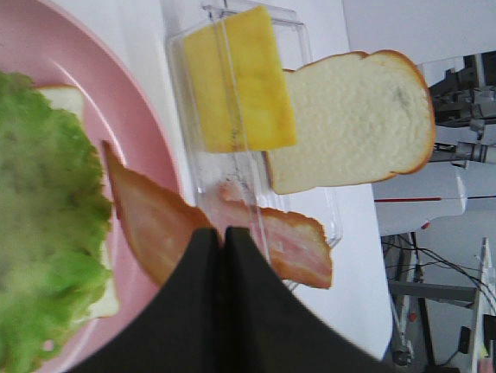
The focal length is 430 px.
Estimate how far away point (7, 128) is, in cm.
16.3
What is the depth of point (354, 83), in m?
0.327
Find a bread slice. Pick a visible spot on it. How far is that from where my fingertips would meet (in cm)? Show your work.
Where the fingertips would meet: pixel (217, 258), depth ≈ 12.1 cm
Bread slice: pixel (364, 106), depth ≈ 32.6 cm
Forward = object depth − fingertip depth = 32.6 − 12.1 = 20.5 cm
Right of the fingertips ≈ 11.2 cm
Down from the fingertips ≈ -6.2 cm
Total distance = √(forward² + right² + down²) = √(20.5² + 11.2² + (-6.2)²) = 24.2 cm
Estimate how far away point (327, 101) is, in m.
0.337
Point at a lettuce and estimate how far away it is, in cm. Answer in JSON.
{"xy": [26, 209], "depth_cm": 16.5}
